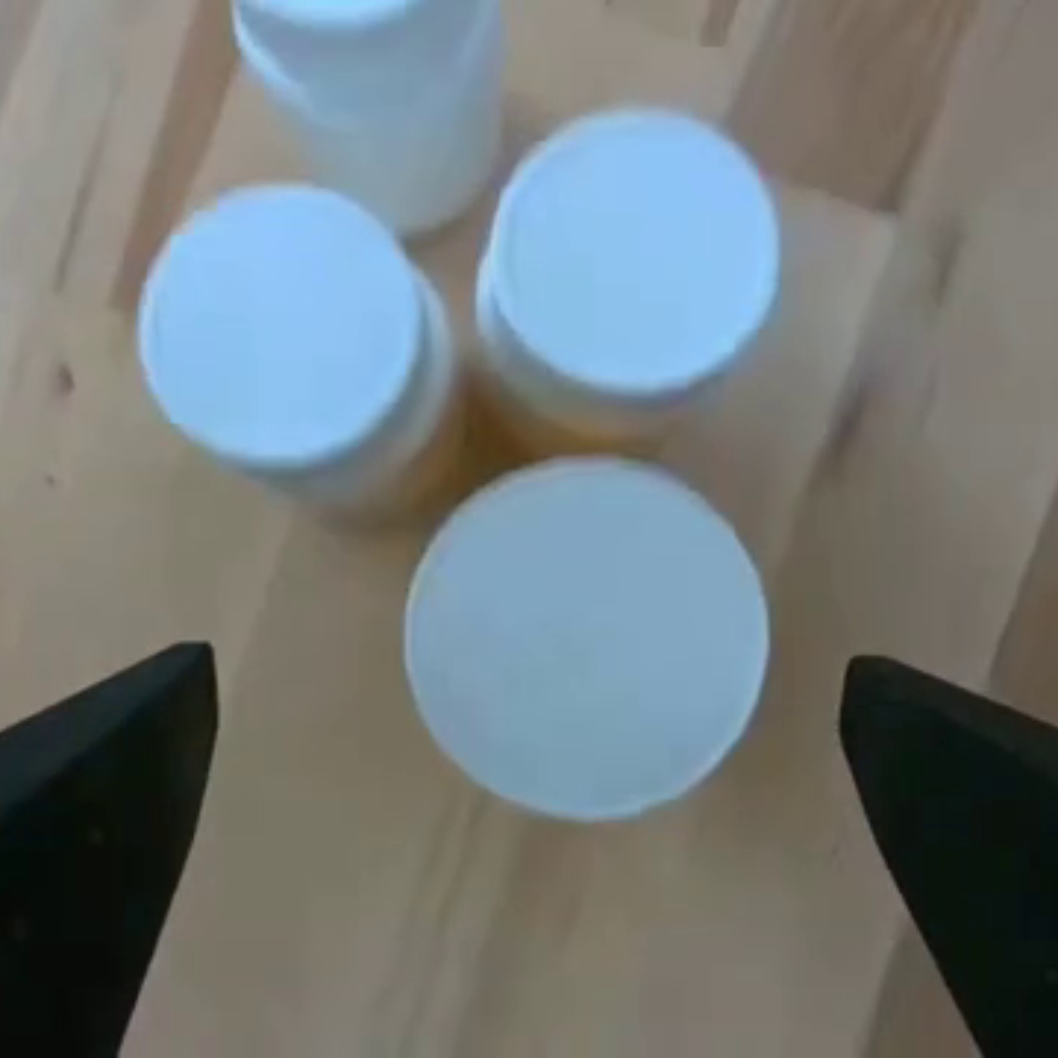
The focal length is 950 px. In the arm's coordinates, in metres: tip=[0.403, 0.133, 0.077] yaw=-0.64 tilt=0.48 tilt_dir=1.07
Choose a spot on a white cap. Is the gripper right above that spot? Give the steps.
White cap: pixel (586, 603)
Going straight down, the gripper lands at: (546, 700)
Offset right in the picture ≈ 0.005 m
Offset up in the picture ≈ 0.012 m
Picture right, in the arm's axes = (cos(yaw), sin(yaw)) = (cos(-0.64), sin(-0.64)) = (0.802, -0.597)
Picture up, in the arm's axes = (-sin(yaw), cos(yaw)) = (0.597, 0.802)
Move = offset right × picture right + offset up × picture up = 0.005 × (0.802, -0.597) + 0.012 × (0.597, 0.802) = (0.011, 0.007) m
Goal = tip + move = (0.403, 0.133) + (0.011, 0.007) = (0.414, 0.140) m
Distance to move = √(0.011² + 0.007²) = 0.013 m
Lined up (within 0.02 m)? 0.013 < 0.02, so yes
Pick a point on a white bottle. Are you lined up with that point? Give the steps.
White bottle: pixel (633, 251)
Going straight down, the gripper lands at: (546, 700)
Offset right in the picture ≈ 0.011 m
Offset up in the picture ≈ 0.054 m
Picture right, in the arm's axes = (cos(yaw), sin(yaw)) = (cos(-0.64), sin(-0.64)) = (0.802, -0.597)
Picture up, in the arm's axes = (-sin(yaw), cos(yaw)) = (0.597, 0.802)
Move = offset right × picture right + offset up × picture up = 0.011 × (0.802, -0.597) + 0.054 × (0.597, 0.802) = (0.041, 0.037) m
Goal = tip + move = (0.403, 0.133) + (0.041, 0.037) = (0.444, 0.170) m
Distance to move = √(0.041² + 0.037²) = 0.055 m
Lined up (within 0.02 m)? 0.055 ≥ 0.02, so no
